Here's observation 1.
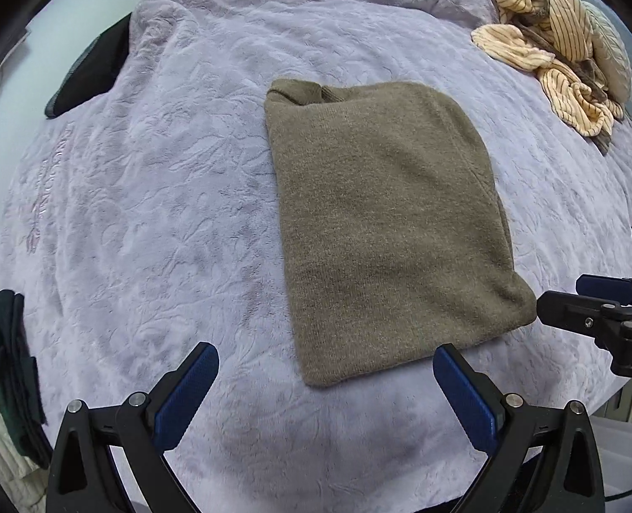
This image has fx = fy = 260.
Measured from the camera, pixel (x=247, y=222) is 21.8 centimeters away.
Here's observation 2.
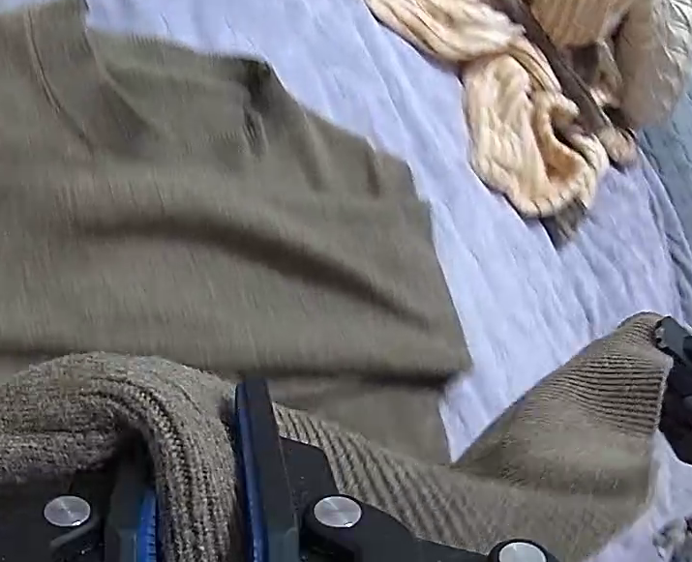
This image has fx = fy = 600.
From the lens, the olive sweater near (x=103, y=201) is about 26.6 centimeters away.
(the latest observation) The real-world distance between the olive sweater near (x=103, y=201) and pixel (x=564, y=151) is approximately 61.6 centimeters.
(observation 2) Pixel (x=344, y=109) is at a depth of 46.4 centimeters.
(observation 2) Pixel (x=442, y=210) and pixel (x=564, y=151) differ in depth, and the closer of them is pixel (x=442, y=210).
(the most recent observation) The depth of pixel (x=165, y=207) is 29.3 centimeters.
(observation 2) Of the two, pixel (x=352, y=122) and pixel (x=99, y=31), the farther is pixel (x=352, y=122).
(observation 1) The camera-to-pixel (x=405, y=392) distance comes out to 18.4 centimeters.
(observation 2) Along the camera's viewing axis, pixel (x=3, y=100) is 23.3 centimeters out.
